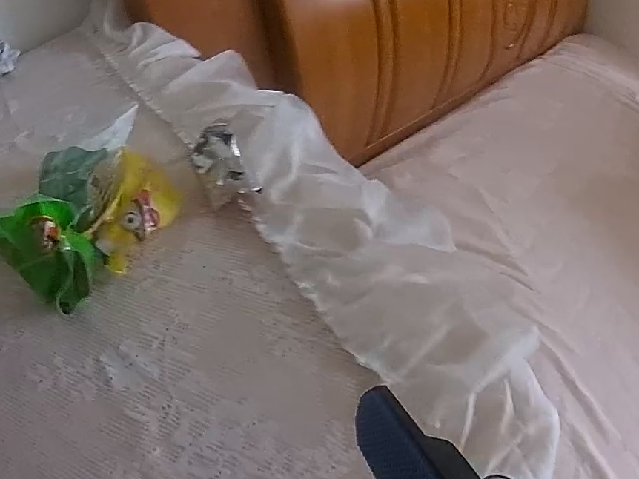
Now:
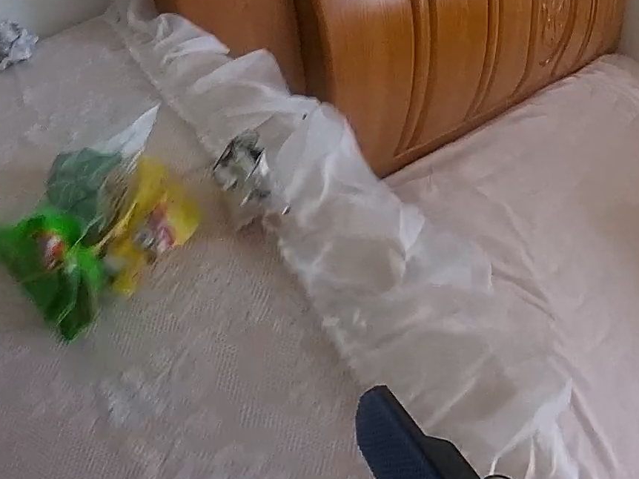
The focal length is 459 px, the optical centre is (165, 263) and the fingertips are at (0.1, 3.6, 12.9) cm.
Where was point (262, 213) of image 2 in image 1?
[237, 192]
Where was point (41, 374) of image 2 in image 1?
[43, 352]
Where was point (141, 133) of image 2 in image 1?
[123, 131]
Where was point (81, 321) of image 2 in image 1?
[78, 296]
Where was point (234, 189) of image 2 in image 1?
[210, 172]
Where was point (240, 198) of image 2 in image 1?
[215, 180]
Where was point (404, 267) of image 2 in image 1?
[371, 233]
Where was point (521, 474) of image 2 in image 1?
[500, 414]
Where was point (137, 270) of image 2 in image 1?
[127, 250]
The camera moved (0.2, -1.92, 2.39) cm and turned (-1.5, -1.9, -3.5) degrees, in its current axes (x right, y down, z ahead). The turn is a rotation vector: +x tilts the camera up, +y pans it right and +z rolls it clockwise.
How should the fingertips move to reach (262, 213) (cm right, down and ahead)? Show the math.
Same point in image 1: (237, 192)
Lens distortion: small
With the camera's turn undone = (237, 192) rotated by (1.5, 1.9, 3.5) degrees = (258, 184)
Parallax in y = 184 - 213 = -29 px
Pixels from centre = 184 - 263 = -79 px
Depth = (focal length * move down - pixels from centre * move ahead) / parallax = (459 * (-1.92) - (-79) * 2.39) / (-29) = (-881.28 - (-188.81)) / (-29) = -692.47 / (-29) = 23.9 cm
Right of the camera = (x - centre x) * depth / focal length = (262 - 165) * 23.9 / 459 = 5.1 cm
Down from the camera = (y - centre y) * depth / focal length = (213 - 263) * 23.9 / 459 = -2.6 cm
Offset = (right, down, depth) - fingertips = (5.1, -2.6, 23.9) - (0.1, 3.6, 12.9) = (5.0, -6.2, 11.0) cm
Is that point where the fingertips would close? no
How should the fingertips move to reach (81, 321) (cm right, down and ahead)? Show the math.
Same point in image 1: (78, 296)
Lens distortion: small
With the camera's turn undone = (78, 296) rotated by (1.5, 1.9, 3.5) degrees = (92, 279)
Parallax in y = 279 - 321 = -42 px
Pixels from centre = 279 - 263 = 16 px
Depth = (focal length * move down - pixels from centre * move ahead) / parallax = (459 * (-1.92) - 16 * 2.39) / (-42) = (-881.28 - 38.24) / (-42) = -919.52 / (-42) = 21.9 cm
Right of the camera = (x - centre x) * depth / focal length = (81 - 165) * 21.9 / 459 = -4.0 cm
Down from the camera = (y - centre y) * depth / focal length = (321 - 263) * 21.9 / 459 = 2.8 cm
Offset = (right, down, depth) - fingertips = (-4.0, 2.8, 21.9) - (0.1, 3.6, 12.9) = (-4.1, -0.8, 9.0) cm
Is that point where the fingertips would close? no
